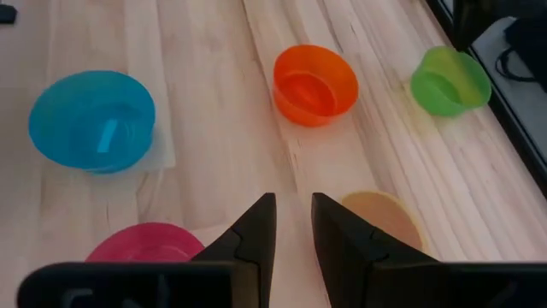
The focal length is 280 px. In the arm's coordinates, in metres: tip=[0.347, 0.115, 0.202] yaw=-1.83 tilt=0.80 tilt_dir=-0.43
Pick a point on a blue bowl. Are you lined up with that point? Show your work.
Blue bowl: pixel (91, 119)
Going straight down, the gripper lands at: (245, 253)
Error right in the picture: about -0.191 m
Error up in the picture: about 0.145 m
Picture right, in the arm's axes = (cos(yaw), sin(yaw)) = (cos(-1.83), sin(-1.83)) = (-0.256, -0.967)
Picture up, in the arm's axes = (-sin(yaw), cos(yaw)) = (0.967, -0.256)
Move = error right * picture right + error up * picture up = -0.191 * (-0.256, -0.967) + 0.145 * (0.967, -0.256) = (0.189, 0.148) m
New position = tip + move = (0.347, 0.115) + (0.189, 0.148) = (0.536, 0.263) m
Distance to move = sqrt(0.189^2 + 0.148^2) = 0.240 m
Lined up (within 0.02 m)? 0.240 >= 0.02, so no
